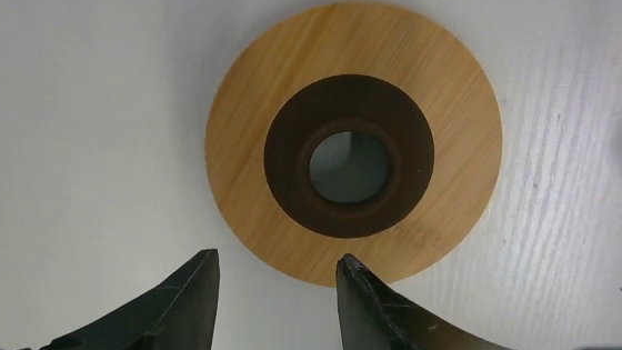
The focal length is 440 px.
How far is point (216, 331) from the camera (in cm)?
22.9
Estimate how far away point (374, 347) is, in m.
0.090
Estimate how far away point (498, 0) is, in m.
0.157
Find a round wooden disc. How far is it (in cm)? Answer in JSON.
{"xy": [389, 42], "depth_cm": 15.7}
